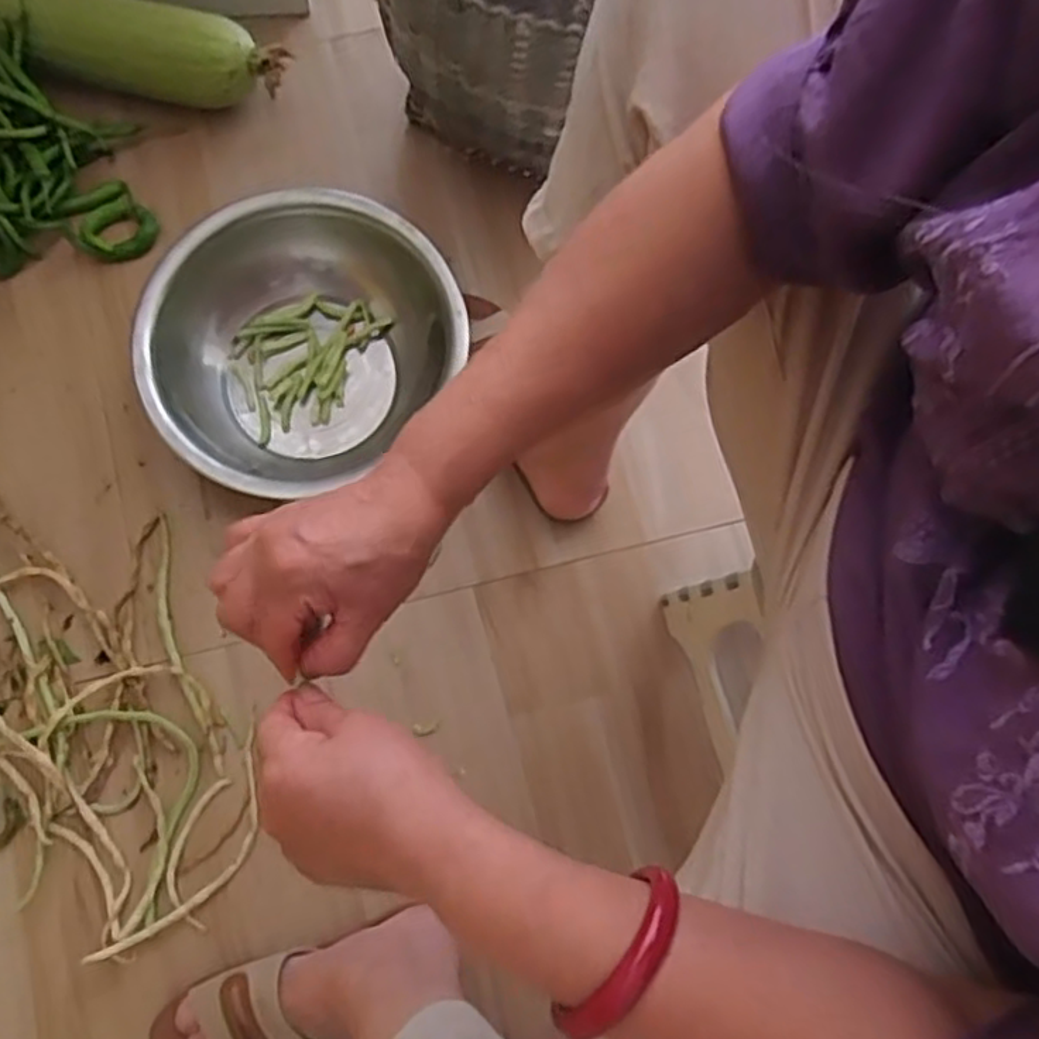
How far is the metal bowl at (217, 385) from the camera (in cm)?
74.9
